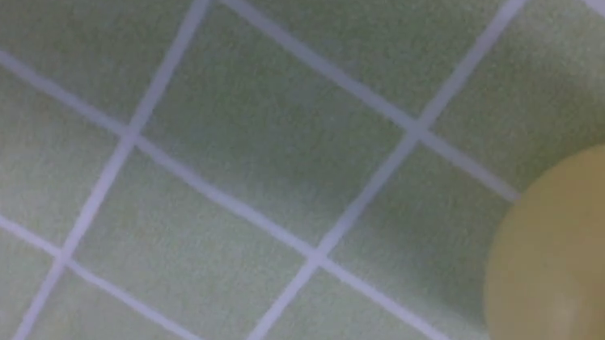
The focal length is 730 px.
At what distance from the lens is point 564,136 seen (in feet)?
0.461

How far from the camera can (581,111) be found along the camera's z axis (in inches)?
5.44

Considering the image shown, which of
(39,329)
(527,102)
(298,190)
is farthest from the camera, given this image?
(39,329)

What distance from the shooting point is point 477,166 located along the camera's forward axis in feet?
0.489

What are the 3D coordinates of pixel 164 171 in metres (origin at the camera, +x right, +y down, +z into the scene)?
(-0.030, 0.000, 0.168)

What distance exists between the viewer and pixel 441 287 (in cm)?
16.6

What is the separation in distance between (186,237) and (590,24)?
0.327ft

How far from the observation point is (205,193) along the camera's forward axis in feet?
0.550

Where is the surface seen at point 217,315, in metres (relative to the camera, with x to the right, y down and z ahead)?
(-0.020, 0.035, 0.181)

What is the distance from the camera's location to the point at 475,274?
162mm

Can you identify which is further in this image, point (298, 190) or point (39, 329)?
point (39, 329)

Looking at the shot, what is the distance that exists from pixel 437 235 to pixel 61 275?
0.307 ft

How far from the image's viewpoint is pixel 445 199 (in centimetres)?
15.5

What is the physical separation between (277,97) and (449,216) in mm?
45

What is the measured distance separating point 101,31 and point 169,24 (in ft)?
0.050

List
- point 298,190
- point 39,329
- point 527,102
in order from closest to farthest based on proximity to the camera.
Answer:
point 527,102
point 298,190
point 39,329

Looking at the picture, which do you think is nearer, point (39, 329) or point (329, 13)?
point (329, 13)

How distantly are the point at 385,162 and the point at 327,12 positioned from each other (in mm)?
34

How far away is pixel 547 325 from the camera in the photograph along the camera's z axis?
0.112 m

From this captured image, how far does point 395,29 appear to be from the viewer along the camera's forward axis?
142mm

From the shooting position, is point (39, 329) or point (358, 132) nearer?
point (358, 132)

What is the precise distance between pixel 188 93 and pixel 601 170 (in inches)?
3.39

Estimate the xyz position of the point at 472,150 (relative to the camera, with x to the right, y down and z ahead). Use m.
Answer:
(0.035, -0.004, 0.148)
